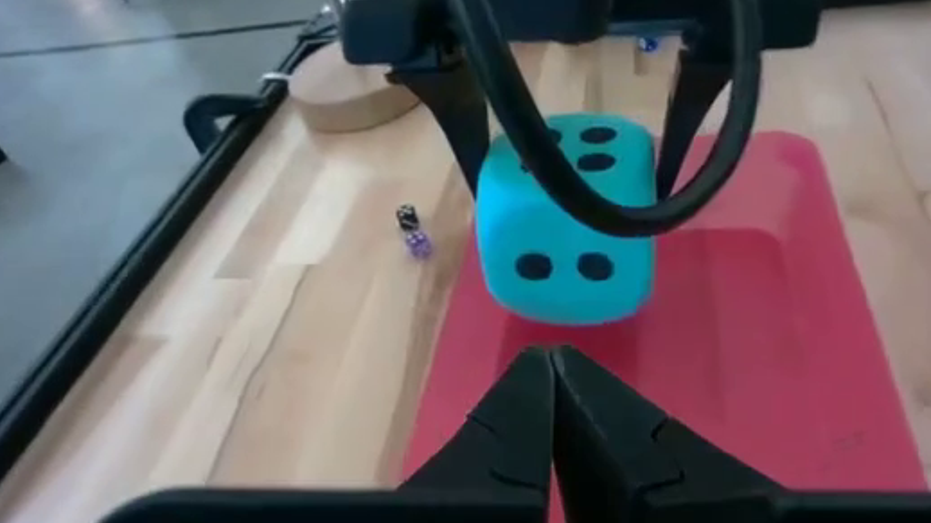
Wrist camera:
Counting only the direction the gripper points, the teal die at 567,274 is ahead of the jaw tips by 14.8 cm.
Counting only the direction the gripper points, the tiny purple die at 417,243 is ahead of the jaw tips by 28.9 cm.
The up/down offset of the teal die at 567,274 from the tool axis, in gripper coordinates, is 3.9 cm down.
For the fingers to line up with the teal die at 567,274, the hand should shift 2.1 cm right.
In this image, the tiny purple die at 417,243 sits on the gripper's left.
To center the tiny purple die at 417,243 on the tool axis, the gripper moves 6.6 cm left and 7.0 cm down.
